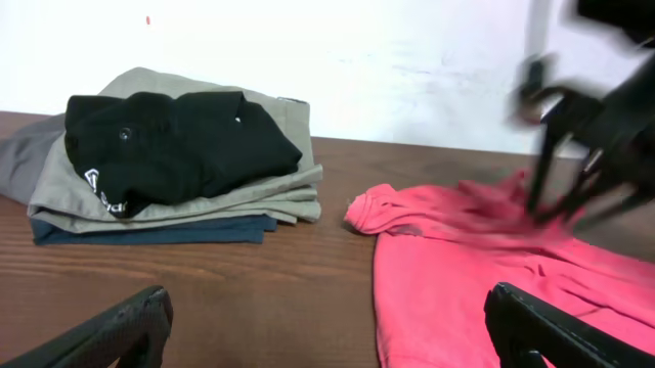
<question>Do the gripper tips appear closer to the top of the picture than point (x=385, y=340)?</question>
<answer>Yes.</answer>
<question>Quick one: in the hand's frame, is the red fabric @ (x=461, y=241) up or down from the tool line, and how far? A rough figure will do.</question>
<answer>Down 164 mm.</answer>
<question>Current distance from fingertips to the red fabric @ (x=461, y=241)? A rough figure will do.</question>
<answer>342 mm.</answer>
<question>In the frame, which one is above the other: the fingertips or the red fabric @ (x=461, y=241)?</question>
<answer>The red fabric @ (x=461, y=241).</answer>
